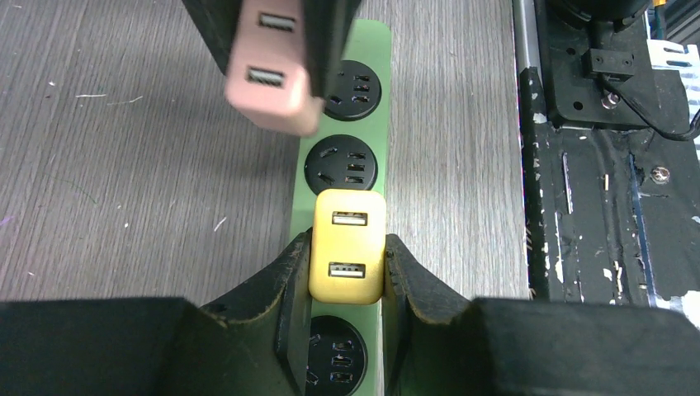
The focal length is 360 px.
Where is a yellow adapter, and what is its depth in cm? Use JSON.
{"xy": [348, 238], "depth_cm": 12.3}
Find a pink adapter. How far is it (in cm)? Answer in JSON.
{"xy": [268, 82], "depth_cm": 11.2}
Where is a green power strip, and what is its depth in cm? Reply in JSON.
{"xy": [368, 49], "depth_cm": 19.6}
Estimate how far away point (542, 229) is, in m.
0.210
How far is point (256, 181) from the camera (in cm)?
20.5
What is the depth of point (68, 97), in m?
0.211
